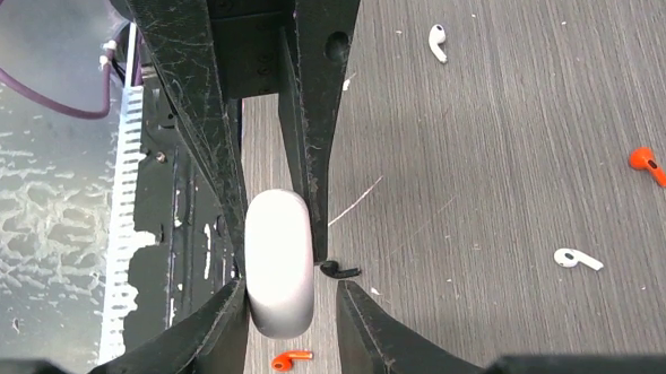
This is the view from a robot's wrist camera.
- Should the end effector go left or right so it's aligned with the white earbud at pixel x=568, y=258?
= right
- Should the end effector go left or right so it's aligned with the orange earbud at pixel x=280, y=363?
= left
- By how much should the gripper move forward to bring its tips level with the white earbud at pixel x=568, y=258? (in centimetres) Roughly is fine. Number only.
= 11
- Would the gripper still be short of the orange earbud at pixel x=280, y=363 after advancing 10 cm in the direction it points? Write 1 for yes and 0 for no.
= 0
